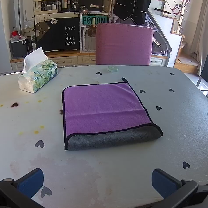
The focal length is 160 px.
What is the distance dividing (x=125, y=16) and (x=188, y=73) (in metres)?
1.604

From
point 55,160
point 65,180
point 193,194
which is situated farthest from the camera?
point 55,160

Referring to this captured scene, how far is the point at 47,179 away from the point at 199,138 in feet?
1.680

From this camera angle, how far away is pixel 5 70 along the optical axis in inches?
82.69

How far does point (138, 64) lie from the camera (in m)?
2.212

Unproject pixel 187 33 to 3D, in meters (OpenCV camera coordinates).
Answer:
(1.607, -1.435, 2.708)

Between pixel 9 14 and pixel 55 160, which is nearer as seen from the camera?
pixel 55 160

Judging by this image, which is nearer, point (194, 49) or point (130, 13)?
point (130, 13)

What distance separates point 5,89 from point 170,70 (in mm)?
879

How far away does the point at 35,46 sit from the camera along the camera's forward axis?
2.123m

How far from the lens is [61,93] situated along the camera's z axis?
0.633 m

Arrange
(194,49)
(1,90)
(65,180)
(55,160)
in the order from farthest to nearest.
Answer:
1. (194,49)
2. (1,90)
3. (55,160)
4. (65,180)

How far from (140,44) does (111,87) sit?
5.321 feet

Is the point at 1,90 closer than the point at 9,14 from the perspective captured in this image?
Yes

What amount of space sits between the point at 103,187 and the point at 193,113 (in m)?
0.484

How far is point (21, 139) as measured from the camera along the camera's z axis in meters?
0.442

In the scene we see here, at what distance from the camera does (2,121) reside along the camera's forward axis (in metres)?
0.490

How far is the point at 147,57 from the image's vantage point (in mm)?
2185

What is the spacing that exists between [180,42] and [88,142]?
8.436 ft

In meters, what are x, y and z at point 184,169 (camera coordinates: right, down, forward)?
(0.239, 0.180, 0.408)

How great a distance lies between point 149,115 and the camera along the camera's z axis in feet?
1.878

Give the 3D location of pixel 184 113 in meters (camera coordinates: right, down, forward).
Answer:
(0.327, 0.030, 0.605)

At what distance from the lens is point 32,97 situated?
0.603 metres
